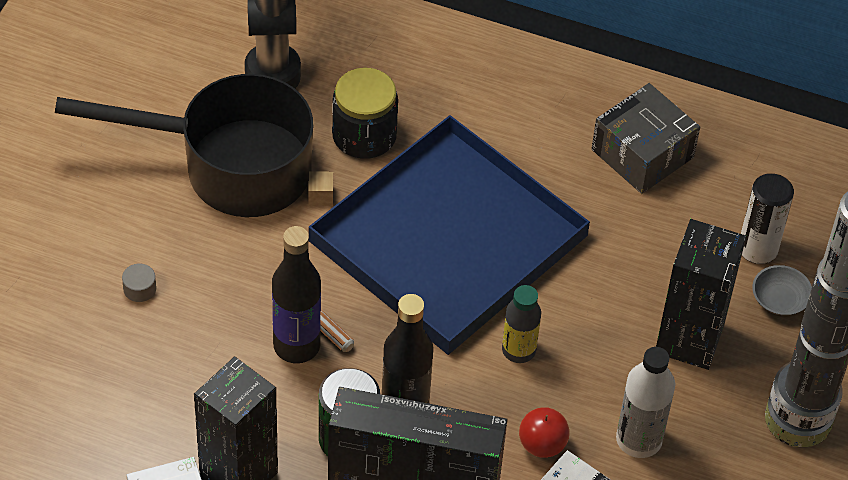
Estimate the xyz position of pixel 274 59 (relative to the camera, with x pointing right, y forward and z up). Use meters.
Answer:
(-0.202, 3.221, 0.244)

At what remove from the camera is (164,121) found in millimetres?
3108

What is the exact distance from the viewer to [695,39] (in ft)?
14.491

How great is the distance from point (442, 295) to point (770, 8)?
4.703 feet

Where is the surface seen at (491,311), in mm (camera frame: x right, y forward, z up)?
(86, 3048, -92)

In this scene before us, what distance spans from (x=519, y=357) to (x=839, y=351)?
1.381 ft

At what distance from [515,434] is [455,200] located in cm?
36.8

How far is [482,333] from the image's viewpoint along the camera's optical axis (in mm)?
3048

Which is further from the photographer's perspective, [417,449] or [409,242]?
[409,242]

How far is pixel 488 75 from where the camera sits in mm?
3304

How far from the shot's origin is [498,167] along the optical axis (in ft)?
10.510

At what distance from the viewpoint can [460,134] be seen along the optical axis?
3224 millimetres

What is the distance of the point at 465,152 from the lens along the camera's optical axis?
10.557 feet

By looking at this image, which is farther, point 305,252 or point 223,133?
point 223,133

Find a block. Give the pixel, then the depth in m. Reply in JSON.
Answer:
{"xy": [320, 188], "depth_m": 3.135}

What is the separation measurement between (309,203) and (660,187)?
472 millimetres

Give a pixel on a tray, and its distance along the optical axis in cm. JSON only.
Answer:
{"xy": [449, 231], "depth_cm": 313.8}

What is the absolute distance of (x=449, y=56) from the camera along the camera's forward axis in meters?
3.322

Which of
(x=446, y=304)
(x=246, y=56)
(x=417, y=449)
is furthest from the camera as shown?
(x=246, y=56)
